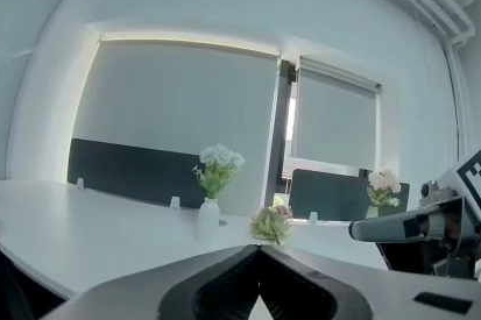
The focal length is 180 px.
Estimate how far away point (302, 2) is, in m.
0.919
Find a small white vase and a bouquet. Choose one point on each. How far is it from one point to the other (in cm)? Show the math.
Small white vase: pixel (207, 218), depth ≈ 46.7 cm
Bouquet: pixel (221, 162), depth ≈ 49.4 cm
Gap across the image ≈ 16.0 cm
Depth gap = 49.4 - 46.7 = 2.7 cm
Total distance = √(gap across the image² + depth gap²) = √(16.0² + 2.7²) = 16.2 cm
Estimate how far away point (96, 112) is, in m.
0.830
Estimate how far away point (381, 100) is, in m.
1.160
